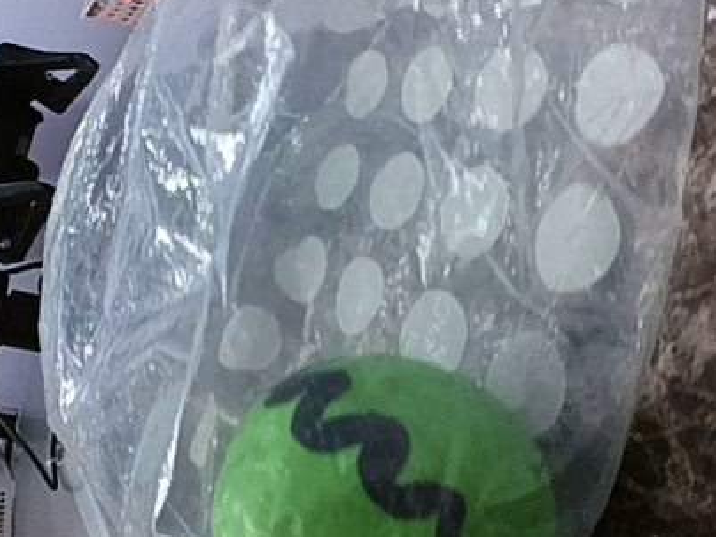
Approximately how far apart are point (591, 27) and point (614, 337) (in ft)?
0.307

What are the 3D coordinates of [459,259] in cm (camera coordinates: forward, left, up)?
(18.4, -3.1, 0.3)

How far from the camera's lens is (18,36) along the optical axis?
2.223 feet

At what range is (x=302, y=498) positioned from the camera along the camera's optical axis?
0.107 m

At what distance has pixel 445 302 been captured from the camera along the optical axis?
18.6 cm

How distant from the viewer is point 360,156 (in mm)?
222

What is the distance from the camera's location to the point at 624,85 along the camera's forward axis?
15.3 cm

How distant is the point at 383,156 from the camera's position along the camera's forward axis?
216mm

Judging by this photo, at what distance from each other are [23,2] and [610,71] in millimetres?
783

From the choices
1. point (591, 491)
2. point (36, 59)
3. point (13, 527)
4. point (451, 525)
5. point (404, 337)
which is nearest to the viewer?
point (451, 525)

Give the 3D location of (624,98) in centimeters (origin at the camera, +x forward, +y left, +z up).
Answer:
(15.2, -7.3, 4.7)

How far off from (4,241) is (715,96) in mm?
364

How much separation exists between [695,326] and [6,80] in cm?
40.8

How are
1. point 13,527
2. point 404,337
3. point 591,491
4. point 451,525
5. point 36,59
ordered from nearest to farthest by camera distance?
point 451,525 < point 591,491 < point 404,337 < point 36,59 < point 13,527

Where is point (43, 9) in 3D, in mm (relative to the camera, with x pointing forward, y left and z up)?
(686, 423, 342)

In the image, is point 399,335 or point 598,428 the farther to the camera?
point 399,335

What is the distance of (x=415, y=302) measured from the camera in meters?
0.194

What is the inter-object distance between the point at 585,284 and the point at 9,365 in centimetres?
87.6

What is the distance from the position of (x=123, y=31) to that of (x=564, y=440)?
807mm

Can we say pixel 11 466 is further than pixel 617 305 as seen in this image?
Yes

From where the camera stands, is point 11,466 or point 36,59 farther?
point 11,466

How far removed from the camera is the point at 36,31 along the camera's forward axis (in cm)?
68.8

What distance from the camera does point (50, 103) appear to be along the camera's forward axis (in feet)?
1.208
